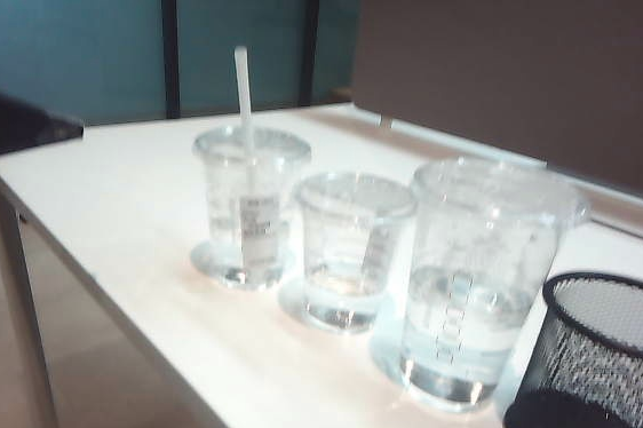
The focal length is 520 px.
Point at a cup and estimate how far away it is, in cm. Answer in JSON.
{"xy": [355, 212], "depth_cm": 35.2}
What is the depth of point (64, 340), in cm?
153.3
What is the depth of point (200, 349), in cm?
37.7
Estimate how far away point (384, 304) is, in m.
0.447
